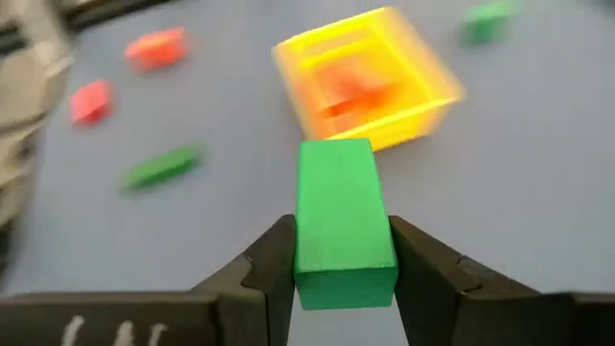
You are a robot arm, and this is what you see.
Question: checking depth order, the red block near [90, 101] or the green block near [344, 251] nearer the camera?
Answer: the green block

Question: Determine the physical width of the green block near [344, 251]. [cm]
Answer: 2.9 cm

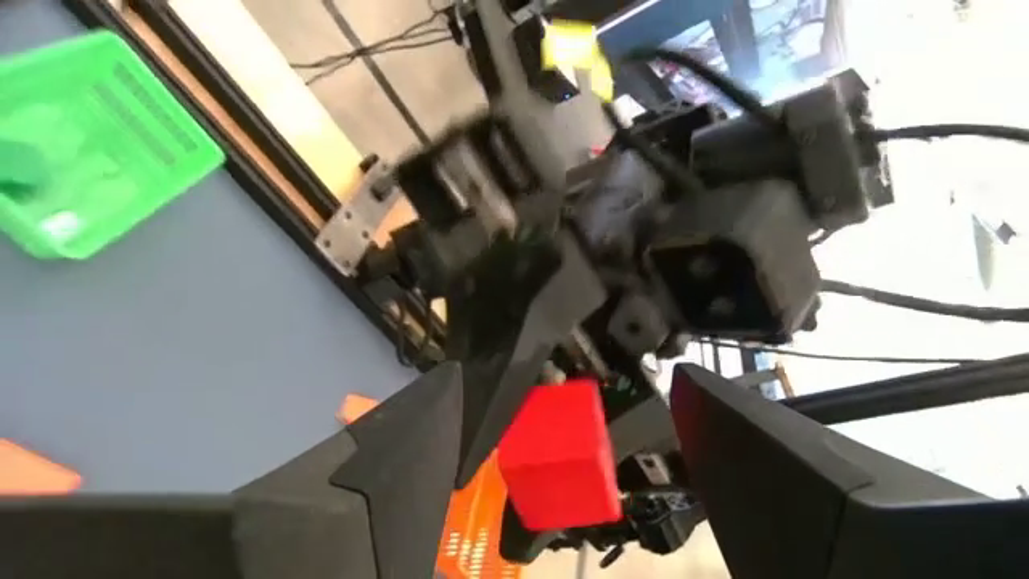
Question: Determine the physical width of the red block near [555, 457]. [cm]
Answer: 3.1 cm

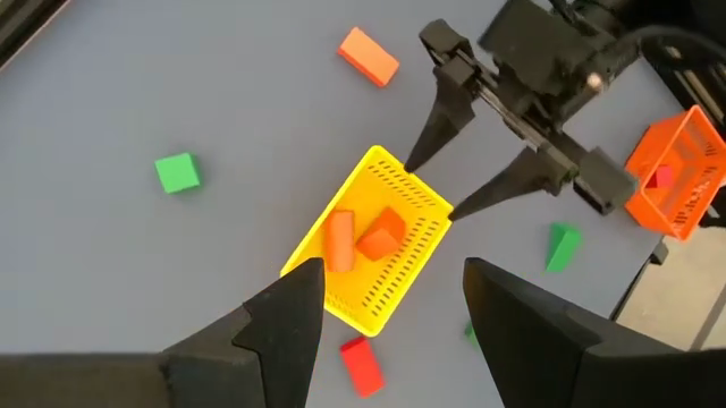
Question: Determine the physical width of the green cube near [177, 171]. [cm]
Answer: 3.3 cm

